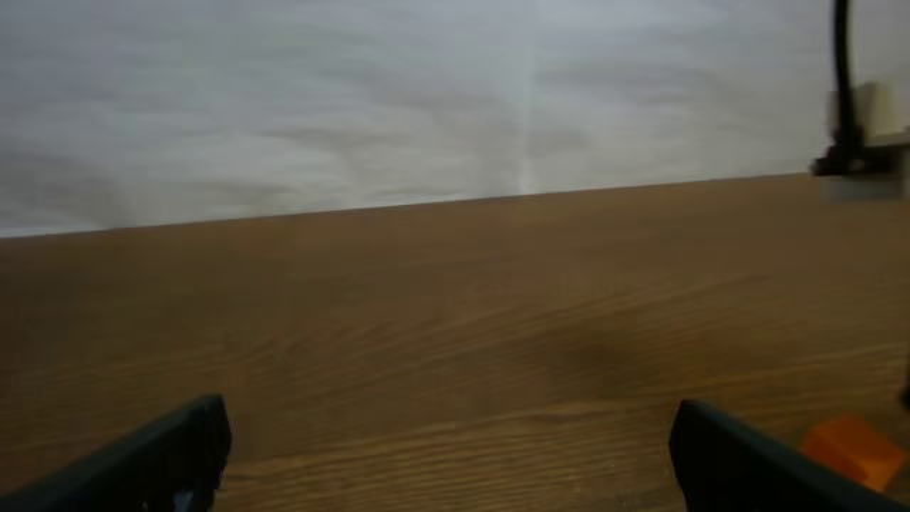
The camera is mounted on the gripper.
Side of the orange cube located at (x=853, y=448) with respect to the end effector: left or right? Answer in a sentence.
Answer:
To line up with the orange cube located at (x=853, y=448), the gripper must shift right.
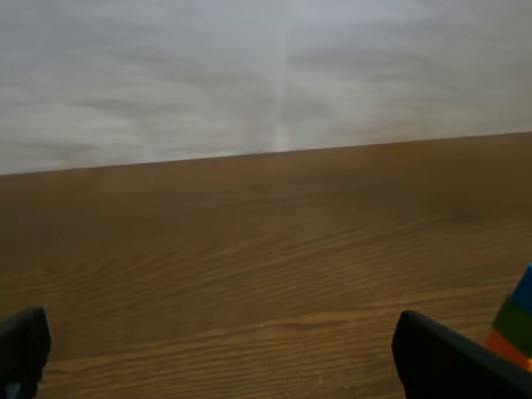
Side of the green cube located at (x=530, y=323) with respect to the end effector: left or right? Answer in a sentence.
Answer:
To line up with the green cube located at (x=530, y=323), the gripper must shift right.
